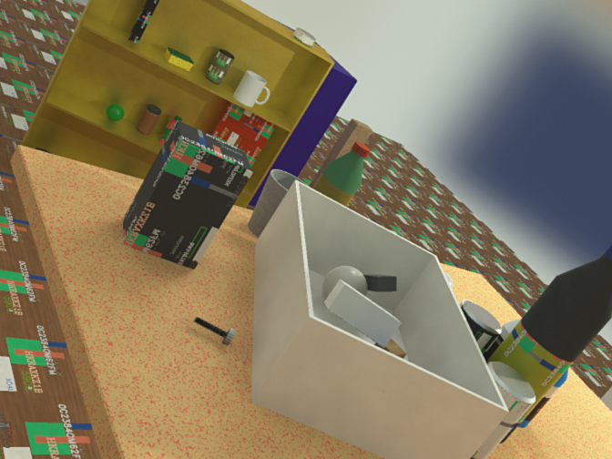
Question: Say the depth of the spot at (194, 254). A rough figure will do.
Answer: It's 92 cm away.

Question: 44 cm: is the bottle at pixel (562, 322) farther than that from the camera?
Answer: yes

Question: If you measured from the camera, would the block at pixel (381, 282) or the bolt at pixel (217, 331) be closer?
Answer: The bolt is nearer the lens.

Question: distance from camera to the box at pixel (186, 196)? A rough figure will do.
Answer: 88 cm, roughly.

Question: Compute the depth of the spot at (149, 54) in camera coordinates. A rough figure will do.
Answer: The depth is 263 cm.

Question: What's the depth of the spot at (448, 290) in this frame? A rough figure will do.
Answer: It's 104 cm away.

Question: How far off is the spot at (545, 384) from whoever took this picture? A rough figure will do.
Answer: 95 cm.

